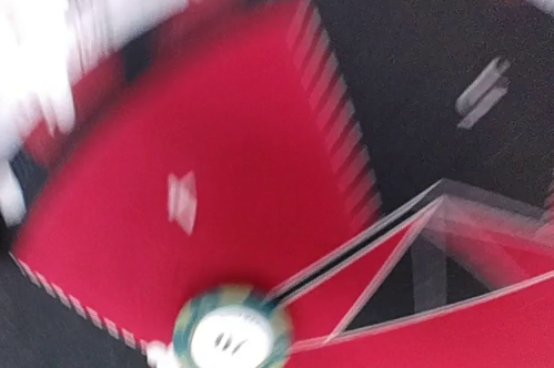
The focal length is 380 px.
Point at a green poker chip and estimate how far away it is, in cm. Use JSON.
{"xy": [231, 336], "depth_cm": 13.0}
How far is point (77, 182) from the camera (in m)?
0.12
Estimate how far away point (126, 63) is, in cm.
11.7
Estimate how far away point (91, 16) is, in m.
0.11
